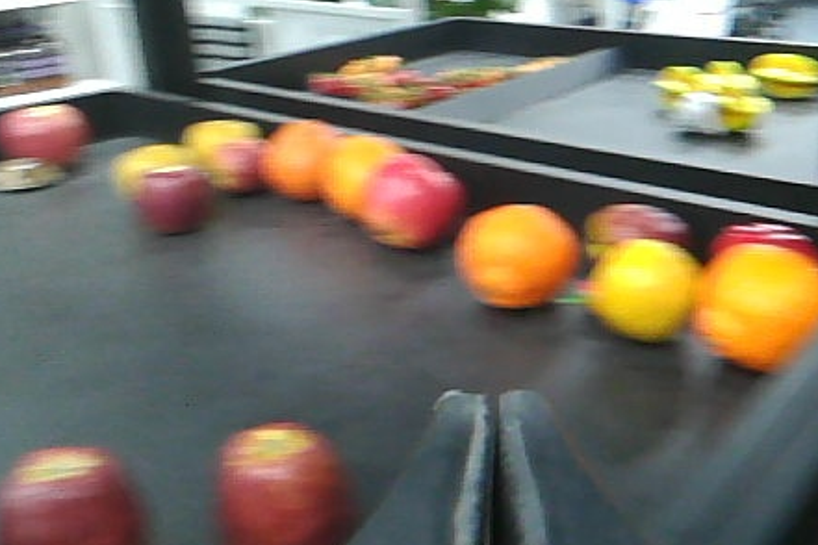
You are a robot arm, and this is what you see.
For alignment with the dark red apple at x=69, y=519, the direction of travel is left.
In the gripper's forward direction, the gap from the tips to the dark red apple at x=69, y=519 measures 10.5 inches.
To point straight at the dark red apple at x=69, y=519, the robot's hand shifts in its camera picture down.
